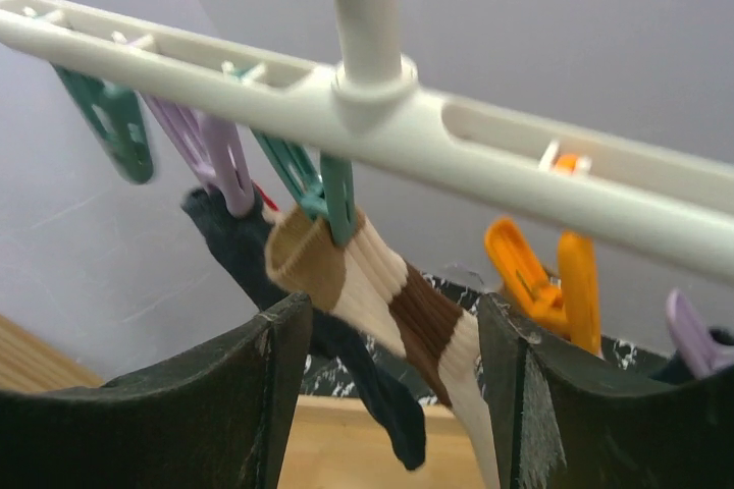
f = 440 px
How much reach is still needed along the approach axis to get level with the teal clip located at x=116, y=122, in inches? 4 in in the pointing direction.
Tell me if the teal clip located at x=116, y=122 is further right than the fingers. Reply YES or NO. NO.
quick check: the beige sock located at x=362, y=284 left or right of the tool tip Should be left.
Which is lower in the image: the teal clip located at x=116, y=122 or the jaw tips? In the image, the jaw tips appear lower than the teal clip located at x=116, y=122.
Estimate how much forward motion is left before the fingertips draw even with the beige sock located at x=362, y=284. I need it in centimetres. Close to 3 cm.
